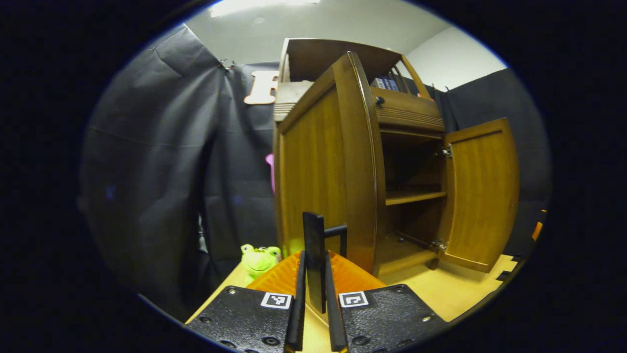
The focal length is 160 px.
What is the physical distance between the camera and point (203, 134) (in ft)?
1.829

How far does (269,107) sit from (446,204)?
94.7 centimetres

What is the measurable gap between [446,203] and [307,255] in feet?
1.830

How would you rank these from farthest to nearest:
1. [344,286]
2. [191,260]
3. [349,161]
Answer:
[191,260] > [349,161] > [344,286]

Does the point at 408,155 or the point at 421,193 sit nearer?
the point at 421,193

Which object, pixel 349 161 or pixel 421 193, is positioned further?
pixel 421 193

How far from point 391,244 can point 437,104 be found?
2.346 ft

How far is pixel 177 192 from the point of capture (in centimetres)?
41.2

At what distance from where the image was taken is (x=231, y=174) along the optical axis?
0.694 meters

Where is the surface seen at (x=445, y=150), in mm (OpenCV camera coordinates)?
(457, -107, 403)

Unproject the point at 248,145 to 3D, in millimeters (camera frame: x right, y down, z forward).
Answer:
(-321, -174, 729)

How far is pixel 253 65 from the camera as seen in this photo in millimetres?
773

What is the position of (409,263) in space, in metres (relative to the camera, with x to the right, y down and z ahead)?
(0.343, 0.349, 0.411)

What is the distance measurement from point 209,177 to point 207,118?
32.2 cm

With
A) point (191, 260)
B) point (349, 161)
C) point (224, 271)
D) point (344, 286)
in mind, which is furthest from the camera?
point (224, 271)

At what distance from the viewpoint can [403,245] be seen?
0.576 metres

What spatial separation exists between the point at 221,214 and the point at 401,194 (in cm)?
75.3

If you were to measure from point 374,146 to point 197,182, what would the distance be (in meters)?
0.674

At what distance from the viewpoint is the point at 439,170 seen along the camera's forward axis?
448 mm

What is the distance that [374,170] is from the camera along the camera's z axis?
0.117 m

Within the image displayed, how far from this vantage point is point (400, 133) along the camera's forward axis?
394 mm

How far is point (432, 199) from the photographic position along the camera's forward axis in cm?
49.5

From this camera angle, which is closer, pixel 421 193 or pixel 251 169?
pixel 421 193
